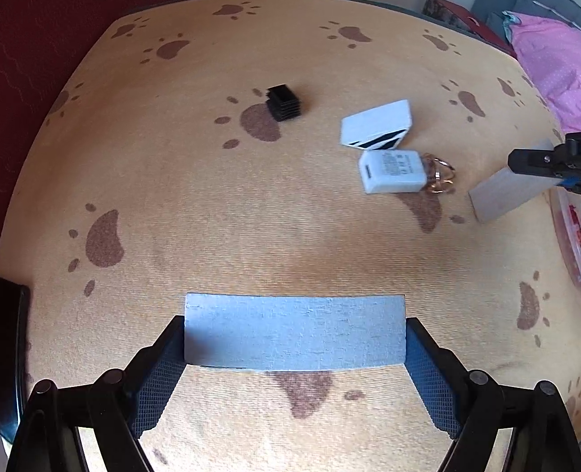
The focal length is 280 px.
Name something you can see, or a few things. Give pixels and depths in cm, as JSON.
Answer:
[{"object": "wide grey slab", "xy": [294, 325], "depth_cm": 10.2}, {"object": "white charger", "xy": [390, 171], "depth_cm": 18.2}, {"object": "black ribbed cap", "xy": [283, 102], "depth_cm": 19.5}, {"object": "white box", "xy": [378, 123], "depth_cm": 19.3}]

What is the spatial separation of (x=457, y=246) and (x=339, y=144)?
125mm

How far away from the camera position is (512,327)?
17.0 centimetres

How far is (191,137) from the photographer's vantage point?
0.675ft

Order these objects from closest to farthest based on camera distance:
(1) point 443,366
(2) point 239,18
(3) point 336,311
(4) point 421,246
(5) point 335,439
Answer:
(1) point 443,366 < (3) point 336,311 < (5) point 335,439 < (4) point 421,246 < (2) point 239,18

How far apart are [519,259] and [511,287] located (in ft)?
0.102

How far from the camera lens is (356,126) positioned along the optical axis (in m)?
0.207

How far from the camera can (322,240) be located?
0.184m

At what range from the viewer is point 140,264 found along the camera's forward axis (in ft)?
0.558

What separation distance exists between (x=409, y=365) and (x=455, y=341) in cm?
10.5

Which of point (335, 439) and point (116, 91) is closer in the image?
point (335, 439)

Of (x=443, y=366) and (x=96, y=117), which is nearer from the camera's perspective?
(x=443, y=366)

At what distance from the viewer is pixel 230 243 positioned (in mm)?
180

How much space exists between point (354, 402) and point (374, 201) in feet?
0.462

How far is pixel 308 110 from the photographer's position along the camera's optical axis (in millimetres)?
221

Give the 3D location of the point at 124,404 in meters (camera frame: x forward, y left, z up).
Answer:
(0.060, 0.049, -0.049)

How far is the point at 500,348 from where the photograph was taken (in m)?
0.164

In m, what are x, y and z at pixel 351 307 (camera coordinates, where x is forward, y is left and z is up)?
(0.105, -0.024, -0.028)
